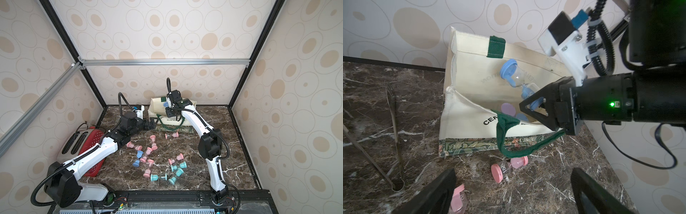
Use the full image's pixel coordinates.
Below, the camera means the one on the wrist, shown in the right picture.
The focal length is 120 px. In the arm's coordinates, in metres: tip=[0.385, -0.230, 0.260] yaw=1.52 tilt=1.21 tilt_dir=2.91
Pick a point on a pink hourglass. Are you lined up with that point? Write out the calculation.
Pink hourglass: pixel (517, 162)
Where the gripper would land if lowered straight down: (464, 199)
Error right in the image ≈ 0.119 m
Error up in the image ≈ 0.080 m
Image right, in the arm's axes = (cos(yaw), sin(yaw)) = (cos(1.52), sin(1.52)) = (0.051, 0.999)
Image up, in the arm's axes = (-sin(yaw), cos(yaw)) = (-0.999, 0.051)
Move = error right × image right + error up × image up = 0.119 × (0.051, 0.999) + 0.080 × (-0.999, 0.051) = (-0.074, 0.123) m
New position = tip + move = (0.385, -0.230) + (-0.074, 0.123) = (0.311, -0.107) m
Distance to move = √((-0.074)² + 0.123²) = 0.144 m
Lined up (within 0.02 m)? 0.144 ≥ 0.02, so no
